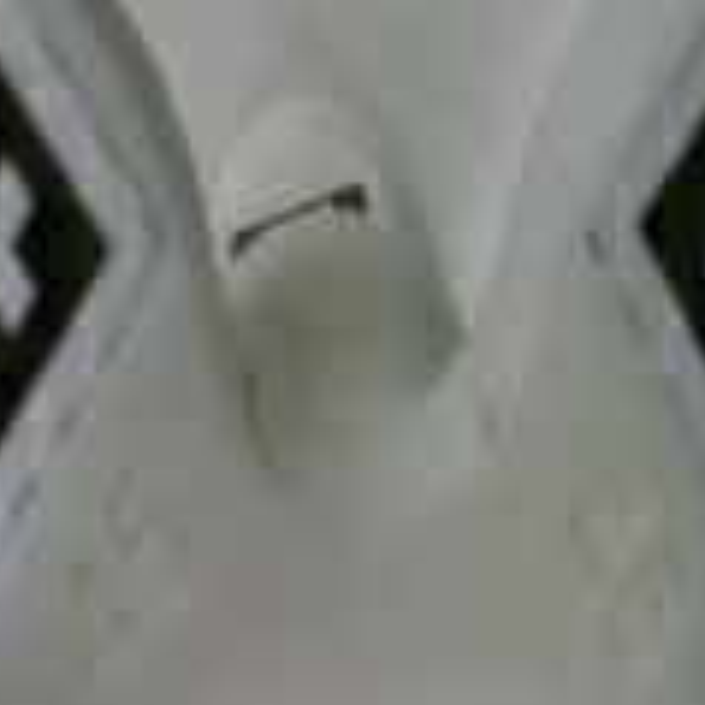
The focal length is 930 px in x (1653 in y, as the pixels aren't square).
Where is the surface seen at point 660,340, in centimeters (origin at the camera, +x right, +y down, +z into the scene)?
(2.1, -0.1, 6.6)

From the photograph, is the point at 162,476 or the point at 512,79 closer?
the point at 162,476

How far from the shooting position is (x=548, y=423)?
0.07 metres

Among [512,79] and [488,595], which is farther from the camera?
[512,79]

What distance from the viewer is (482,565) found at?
70 millimetres

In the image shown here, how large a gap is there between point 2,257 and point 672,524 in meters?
0.05

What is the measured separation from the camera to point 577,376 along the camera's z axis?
2.62 inches

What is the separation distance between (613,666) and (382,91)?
10.9 cm

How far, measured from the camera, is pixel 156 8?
16.6cm

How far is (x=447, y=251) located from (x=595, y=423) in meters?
0.11

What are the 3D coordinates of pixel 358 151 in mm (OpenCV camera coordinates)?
(1, -20, 165)

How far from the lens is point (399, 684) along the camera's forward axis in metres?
0.07

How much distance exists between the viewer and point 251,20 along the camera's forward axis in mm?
168

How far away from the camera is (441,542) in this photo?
69 mm

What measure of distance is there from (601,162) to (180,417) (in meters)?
0.03

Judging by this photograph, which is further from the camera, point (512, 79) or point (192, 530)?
point (512, 79)

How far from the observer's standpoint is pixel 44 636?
6.7cm

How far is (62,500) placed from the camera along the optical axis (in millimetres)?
65

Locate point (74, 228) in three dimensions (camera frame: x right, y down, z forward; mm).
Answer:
(-18, -5, 61)
